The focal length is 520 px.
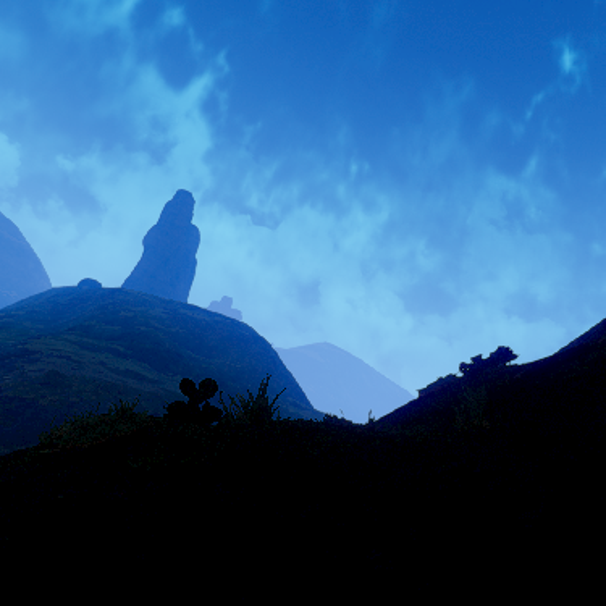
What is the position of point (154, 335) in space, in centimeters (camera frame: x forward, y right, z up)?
(6669, -1763, -357)

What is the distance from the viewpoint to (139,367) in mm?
56987

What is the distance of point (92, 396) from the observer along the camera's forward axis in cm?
3713

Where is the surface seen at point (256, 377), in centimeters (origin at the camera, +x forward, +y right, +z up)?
(7154, -584, -952)

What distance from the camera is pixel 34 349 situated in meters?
48.3

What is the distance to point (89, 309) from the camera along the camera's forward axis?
7618 cm

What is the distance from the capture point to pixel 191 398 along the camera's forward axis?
4640mm

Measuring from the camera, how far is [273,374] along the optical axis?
251 ft

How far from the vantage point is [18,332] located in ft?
217

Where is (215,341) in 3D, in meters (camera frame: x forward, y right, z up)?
(75.26, -11.73, -5.04)

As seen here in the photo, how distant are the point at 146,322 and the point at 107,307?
764cm

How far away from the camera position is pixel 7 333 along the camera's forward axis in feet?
210

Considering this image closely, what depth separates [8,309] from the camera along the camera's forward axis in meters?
84.2
